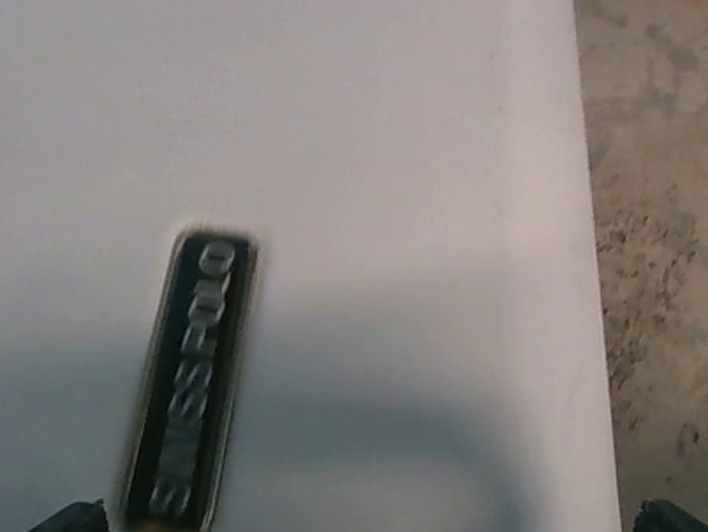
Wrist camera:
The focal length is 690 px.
Tell which is farther away: the point at (354,427) or the point at (309,159).
The point at (309,159).

Judging by depth only, is the point at (157,347) nearer to the viewer than the point at (122,14)?
Yes.

How far off is the point at (469,205) from whoever took this picture? No need to be exact. Don't use digits.
Five inches.

Camera-to-point at (356,395) range? No need to be exact. Don't use digits.
Five inches.

